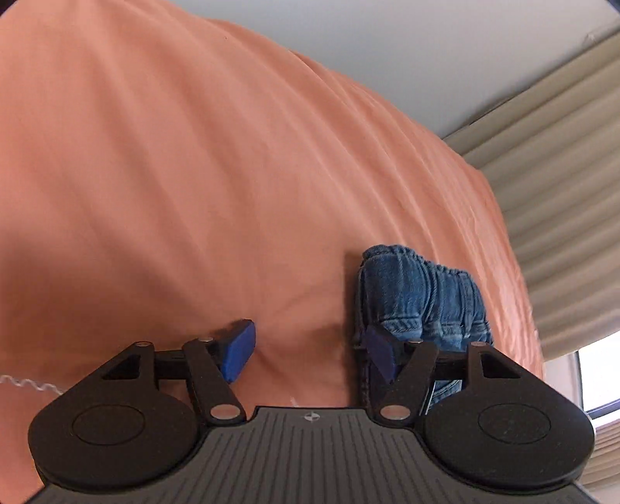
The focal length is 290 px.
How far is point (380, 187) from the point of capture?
9.97 inches

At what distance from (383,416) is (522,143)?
1711 mm

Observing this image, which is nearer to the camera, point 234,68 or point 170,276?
point 170,276

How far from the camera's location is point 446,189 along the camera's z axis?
391mm

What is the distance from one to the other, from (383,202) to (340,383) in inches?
6.33

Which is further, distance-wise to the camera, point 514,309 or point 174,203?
point 514,309

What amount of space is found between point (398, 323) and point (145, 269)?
0.133m

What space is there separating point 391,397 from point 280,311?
82 mm

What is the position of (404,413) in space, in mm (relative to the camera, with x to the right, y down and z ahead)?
(22, 37, 60)

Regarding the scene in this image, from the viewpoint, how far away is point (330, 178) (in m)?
0.203

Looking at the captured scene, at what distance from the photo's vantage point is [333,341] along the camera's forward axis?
0.513ft

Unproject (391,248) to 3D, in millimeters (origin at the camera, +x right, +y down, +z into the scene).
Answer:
(52, -6, 185)

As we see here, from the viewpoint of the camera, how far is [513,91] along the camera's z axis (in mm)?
1128

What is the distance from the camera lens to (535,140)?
110.9cm

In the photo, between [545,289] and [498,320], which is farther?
[545,289]

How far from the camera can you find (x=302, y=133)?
0.199 m

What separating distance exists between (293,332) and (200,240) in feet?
0.206

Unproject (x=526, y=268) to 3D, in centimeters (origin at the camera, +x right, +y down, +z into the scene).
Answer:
(112.1, 5.0, 121.1)

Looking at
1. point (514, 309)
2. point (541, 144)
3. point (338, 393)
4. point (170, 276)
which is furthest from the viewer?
point (541, 144)

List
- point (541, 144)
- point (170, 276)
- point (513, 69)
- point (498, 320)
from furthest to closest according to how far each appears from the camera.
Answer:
point (541, 144) → point (513, 69) → point (498, 320) → point (170, 276)

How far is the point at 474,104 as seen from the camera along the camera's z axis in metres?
1.231

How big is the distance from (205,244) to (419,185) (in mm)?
275

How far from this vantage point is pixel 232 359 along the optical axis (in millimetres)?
95
